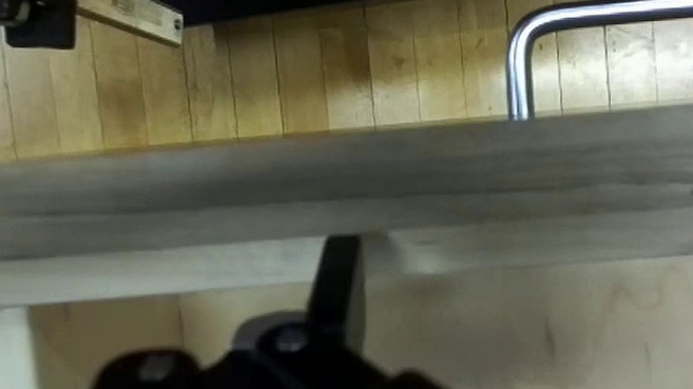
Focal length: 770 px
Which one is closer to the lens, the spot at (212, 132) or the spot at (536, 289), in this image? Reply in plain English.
It's the spot at (536, 289).
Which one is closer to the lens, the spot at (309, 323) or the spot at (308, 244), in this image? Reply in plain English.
It's the spot at (309, 323).
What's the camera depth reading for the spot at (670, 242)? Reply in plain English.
Looks like 162 millimeters.
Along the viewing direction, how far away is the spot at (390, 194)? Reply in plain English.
153 millimeters from the camera.
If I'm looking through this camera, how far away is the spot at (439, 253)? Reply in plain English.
169 millimeters or so.
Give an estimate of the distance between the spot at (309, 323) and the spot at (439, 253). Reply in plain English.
55 millimeters
